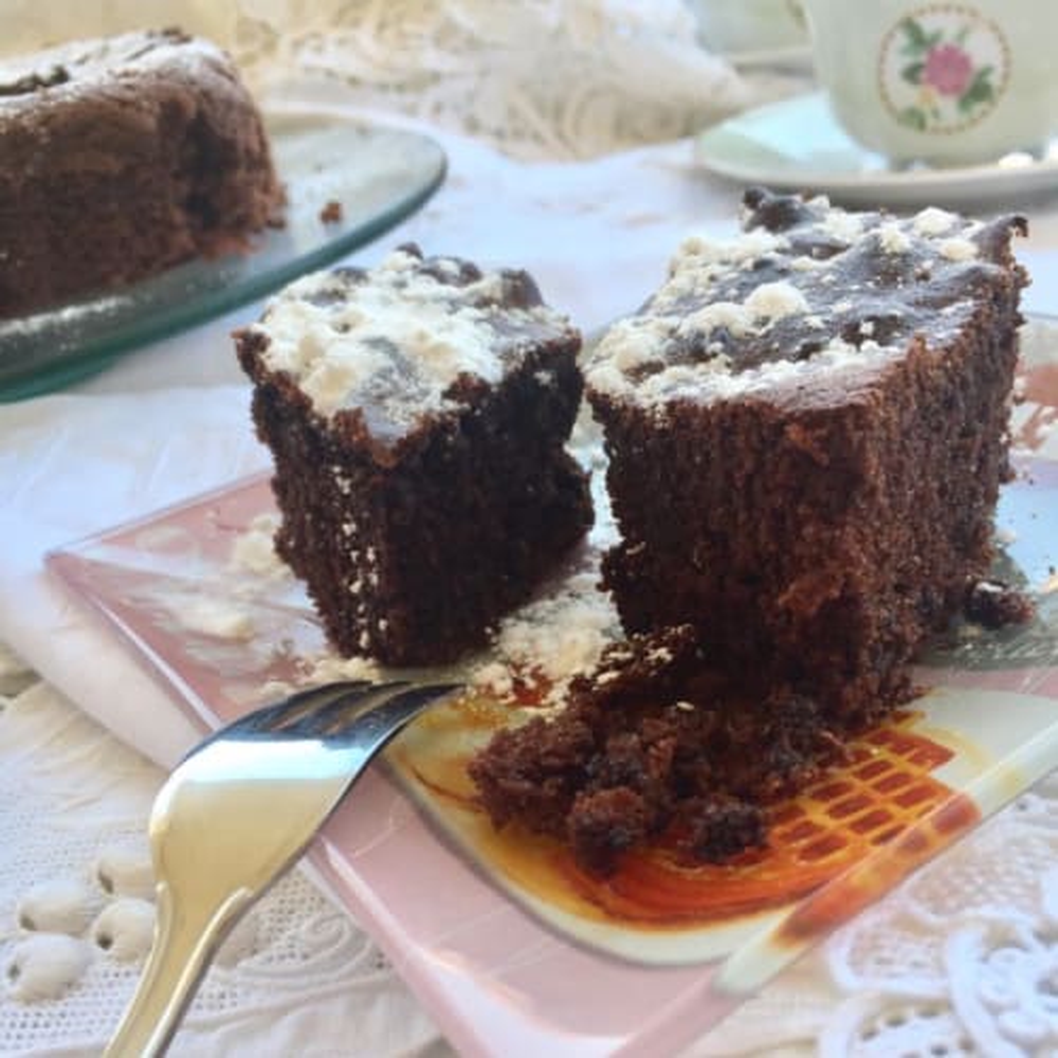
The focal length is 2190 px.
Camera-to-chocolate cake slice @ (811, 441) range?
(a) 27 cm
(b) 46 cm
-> (a) 27 cm
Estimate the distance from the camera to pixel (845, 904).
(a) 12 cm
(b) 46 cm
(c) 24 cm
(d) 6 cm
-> (c) 24 cm
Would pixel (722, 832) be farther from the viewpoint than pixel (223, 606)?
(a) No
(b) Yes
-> (a) No
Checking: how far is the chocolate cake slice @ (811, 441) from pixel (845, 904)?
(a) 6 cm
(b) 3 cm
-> (a) 6 cm
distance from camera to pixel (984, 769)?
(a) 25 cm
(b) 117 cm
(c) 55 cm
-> (a) 25 cm
